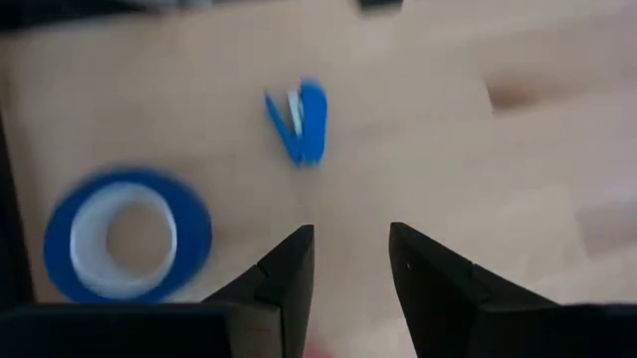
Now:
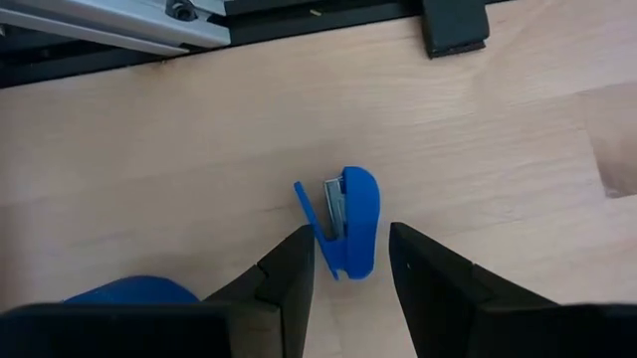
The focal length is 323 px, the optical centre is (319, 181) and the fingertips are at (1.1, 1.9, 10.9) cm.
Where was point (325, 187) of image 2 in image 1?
[288, 97]
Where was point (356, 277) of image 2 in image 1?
[312, 163]
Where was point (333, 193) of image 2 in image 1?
[294, 102]
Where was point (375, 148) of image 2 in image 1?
[325, 70]
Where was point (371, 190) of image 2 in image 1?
[321, 100]
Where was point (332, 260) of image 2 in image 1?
[294, 152]
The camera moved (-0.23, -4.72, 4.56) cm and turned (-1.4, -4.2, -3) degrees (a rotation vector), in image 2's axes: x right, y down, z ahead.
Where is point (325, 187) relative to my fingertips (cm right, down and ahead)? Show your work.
Same point in image 1: (288, 97)
Lens distortion: small
With the camera's turn undone = (288, 97) rotated by (1.4, 4.2, 3) degrees = (316, 88)
Parallax in y = 88 - 187 = -99 px
Pixels from centre = 88 - 181 = -93 px
Depth = (focal length * move down - pixels from centre * move ahead) / parallax = (323 * (-4.72) - (-93) * 4.56) / (-99) = (-1524.56 - (-424.08)) / (-99) = -1100.48 / (-99) = 11.1 cm
Right of the camera = (x - centre x) * depth / focal length = (325 - 319) * 11.1 / 323 = 0.2 cm
Down from the camera = (y - centre y) * depth / focal length = (187 - 181) * 11.1 / 323 = 0.2 cm
Offset = (right, down, depth) - fingertips = (0.2, 0.2, 11.1) - (1.1, 1.9, 10.9) = (-0.9, -1.7, 0.2) cm
Between the fingers? maybe
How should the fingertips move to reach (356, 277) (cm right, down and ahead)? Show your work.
Same point in image 1: (312, 163)
Lens distortion: small
With the camera's turn undone = (312, 163) rotated by (1.4, 4.2, 3) degrees = (337, 155)
Parallax in y = 155 - 277 = -122 px
Pixels from centre = 155 - 181 = -26 px
Depth = (focal length * move down - pixels from centre * move ahead) / parallax = (323 * (-4.72) - (-26) * 4.56) / (-122) = (-1524.56 - (-118.56)) / (-122) = -1406 / (-122) = 11.5 cm
Right of the camera = (x - centre x) * depth / focal length = (356 - 319) * 11.5 / 323 = 1.3 cm
Down from the camera = (y - centre y) * depth / focal length = (277 - 181) * 11.5 / 323 = 3.4 cm
Offset = (right, down, depth) - fingertips = (1.3, 3.4, 11.5) - (1.1, 1.9, 10.9) = (0.2, 1.5, 0.6) cm
Between the fingers? maybe
